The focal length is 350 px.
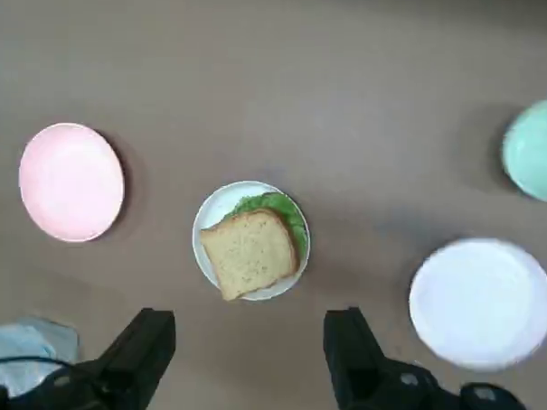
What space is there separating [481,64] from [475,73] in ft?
0.044

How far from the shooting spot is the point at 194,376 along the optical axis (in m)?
0.602

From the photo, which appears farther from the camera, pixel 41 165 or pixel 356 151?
pixel 41 165

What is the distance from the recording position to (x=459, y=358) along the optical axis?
507mm

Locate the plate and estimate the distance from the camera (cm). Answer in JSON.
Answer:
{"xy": [212, 212], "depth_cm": 55.3}

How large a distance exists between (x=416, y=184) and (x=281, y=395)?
401mm

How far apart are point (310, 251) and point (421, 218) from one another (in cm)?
16.9

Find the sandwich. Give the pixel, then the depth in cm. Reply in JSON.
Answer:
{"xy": [250, 253], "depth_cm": 48.2}

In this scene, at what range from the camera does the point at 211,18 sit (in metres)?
0.527

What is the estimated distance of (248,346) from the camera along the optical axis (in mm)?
576

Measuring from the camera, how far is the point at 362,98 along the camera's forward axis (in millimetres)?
499

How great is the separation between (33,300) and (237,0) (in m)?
0.639

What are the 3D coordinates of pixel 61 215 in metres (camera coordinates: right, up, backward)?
(-0.372, -0.018, -0.608)

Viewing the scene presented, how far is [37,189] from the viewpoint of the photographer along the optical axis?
1.987 ft

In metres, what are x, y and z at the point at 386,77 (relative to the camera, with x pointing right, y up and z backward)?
(0.159, 0.180, -0.489)

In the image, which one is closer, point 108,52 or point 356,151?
point 356,151

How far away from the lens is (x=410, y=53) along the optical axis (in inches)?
18.89

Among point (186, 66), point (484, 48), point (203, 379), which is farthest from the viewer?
point (203, 379)

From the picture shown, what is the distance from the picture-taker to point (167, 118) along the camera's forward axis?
1.834ft
